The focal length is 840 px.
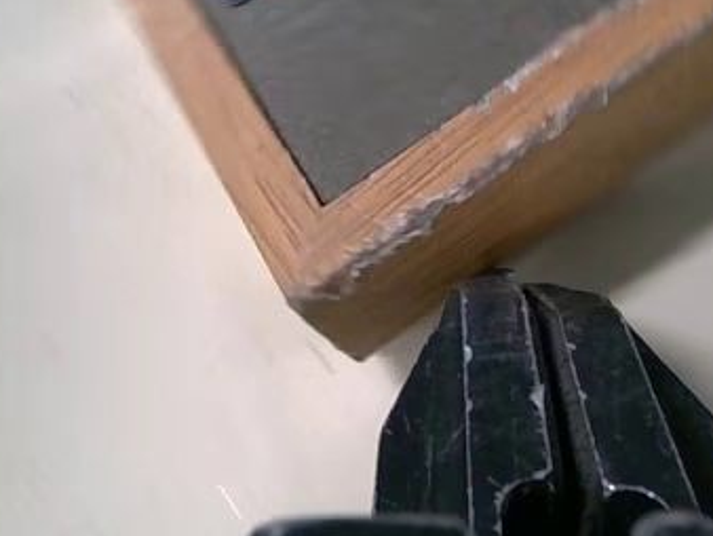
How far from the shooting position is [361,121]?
4.56 inches

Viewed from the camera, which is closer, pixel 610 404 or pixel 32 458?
pixel 610 404

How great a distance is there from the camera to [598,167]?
0.347 ft

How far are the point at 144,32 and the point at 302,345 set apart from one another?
6.3 cm

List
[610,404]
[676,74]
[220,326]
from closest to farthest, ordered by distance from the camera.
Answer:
[610,404], [676,74], [220,326]

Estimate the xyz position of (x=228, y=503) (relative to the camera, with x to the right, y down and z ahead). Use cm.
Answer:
(-1.7, 3.3, 11.8)

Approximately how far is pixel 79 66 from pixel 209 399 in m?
0.085

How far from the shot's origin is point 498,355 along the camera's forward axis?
8.0cm

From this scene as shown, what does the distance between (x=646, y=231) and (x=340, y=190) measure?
0.041 m

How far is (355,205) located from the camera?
11.0 centimetres

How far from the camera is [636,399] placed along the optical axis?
7.3cm

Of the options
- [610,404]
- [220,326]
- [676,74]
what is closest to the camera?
[610,404]

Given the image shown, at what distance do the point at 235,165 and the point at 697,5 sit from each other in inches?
2.64

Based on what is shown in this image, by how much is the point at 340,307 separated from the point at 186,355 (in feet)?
0.103

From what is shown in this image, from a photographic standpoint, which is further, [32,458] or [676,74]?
[32,458]

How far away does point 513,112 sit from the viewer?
106 mm

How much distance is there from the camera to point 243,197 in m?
0.122

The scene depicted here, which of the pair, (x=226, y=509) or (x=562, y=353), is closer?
(x=562, y=353)

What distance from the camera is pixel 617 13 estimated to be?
106mm

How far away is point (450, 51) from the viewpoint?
11.5 centimetres

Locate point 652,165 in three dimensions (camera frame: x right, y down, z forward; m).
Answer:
(0.040, -0.014, 0.110)

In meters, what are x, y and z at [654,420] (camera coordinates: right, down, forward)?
(0.026, 0.013, 0.069)
